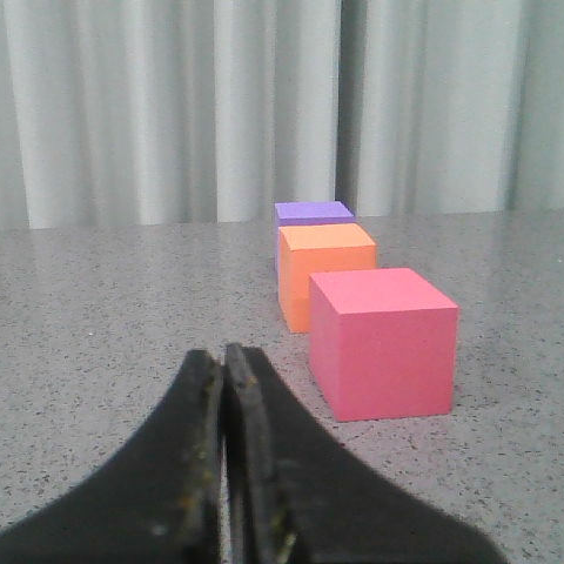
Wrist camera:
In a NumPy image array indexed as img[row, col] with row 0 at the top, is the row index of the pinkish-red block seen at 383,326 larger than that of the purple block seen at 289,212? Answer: yes
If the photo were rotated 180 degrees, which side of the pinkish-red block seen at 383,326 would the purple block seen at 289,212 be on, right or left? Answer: right
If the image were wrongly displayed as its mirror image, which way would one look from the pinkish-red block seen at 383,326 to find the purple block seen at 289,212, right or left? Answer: right
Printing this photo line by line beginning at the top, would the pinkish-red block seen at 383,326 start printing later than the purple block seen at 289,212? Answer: yes
